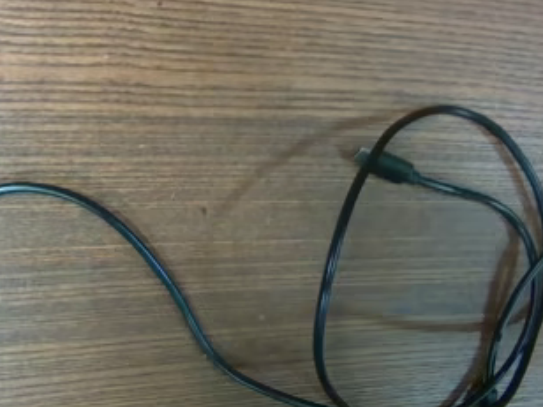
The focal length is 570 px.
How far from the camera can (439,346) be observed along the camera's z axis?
24.8 cm

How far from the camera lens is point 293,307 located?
223 millimetres

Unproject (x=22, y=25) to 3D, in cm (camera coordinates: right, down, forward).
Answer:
(-8.1, -5.8, 18.1)

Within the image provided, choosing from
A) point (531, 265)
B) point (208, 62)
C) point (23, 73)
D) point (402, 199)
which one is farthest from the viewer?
point (531, 265)

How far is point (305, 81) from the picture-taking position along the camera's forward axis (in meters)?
0.216

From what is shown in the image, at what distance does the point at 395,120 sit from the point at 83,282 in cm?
13.3

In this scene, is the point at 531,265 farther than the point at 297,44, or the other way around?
the point at 531,265

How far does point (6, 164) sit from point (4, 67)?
0.103ft

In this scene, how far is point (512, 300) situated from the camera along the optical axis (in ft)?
0.836

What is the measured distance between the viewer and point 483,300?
253mm

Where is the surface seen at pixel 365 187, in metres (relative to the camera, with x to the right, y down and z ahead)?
(0.036, -0.006, 0.228)

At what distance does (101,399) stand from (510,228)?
182 millimetres

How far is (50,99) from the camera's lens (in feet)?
0.610

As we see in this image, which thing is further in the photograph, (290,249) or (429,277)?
(429,277)

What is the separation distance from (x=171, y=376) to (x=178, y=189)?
0.230 feet

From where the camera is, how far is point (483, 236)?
0.818 feet

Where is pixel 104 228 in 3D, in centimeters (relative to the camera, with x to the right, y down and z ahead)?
(-5.9, 0.9, 19.6)

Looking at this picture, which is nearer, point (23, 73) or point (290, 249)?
point (23, 73)

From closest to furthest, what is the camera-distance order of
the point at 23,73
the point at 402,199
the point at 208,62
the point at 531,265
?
the point at 23,73 → the point at 208,62 → the point at 402,199 → the point at 531,265

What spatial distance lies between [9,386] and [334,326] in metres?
0.124

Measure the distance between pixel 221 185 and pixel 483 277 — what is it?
123 millimetres

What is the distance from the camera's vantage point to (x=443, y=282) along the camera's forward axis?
0.245 meters

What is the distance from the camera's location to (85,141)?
0.191 m
